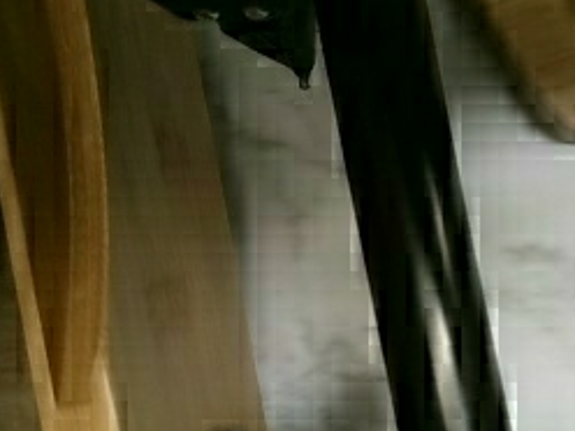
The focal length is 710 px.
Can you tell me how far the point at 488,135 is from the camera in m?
0.218

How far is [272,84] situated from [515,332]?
10.9 centimetres

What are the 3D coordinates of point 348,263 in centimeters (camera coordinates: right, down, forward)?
(1.9, 1.5, 22.5)

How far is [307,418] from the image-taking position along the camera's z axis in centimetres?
22.5

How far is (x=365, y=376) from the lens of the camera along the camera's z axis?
0.222 metres

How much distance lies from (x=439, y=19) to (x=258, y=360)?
0.400 feet

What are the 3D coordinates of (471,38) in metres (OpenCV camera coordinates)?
(0.057, -0.055, 0.220)

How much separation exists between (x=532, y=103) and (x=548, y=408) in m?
0.094

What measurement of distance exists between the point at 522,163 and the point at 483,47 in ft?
0.125

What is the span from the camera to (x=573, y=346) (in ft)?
0.696

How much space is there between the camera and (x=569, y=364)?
21.2 centimetres

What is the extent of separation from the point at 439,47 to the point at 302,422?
12.6 cm

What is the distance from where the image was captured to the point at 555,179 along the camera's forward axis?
215mm

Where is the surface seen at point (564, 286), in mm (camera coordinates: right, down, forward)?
(85, 22, 213)

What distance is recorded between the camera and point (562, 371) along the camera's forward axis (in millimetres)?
212

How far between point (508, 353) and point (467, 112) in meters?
0.076

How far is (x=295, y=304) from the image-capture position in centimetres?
22.7

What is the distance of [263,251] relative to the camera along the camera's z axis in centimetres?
23.0
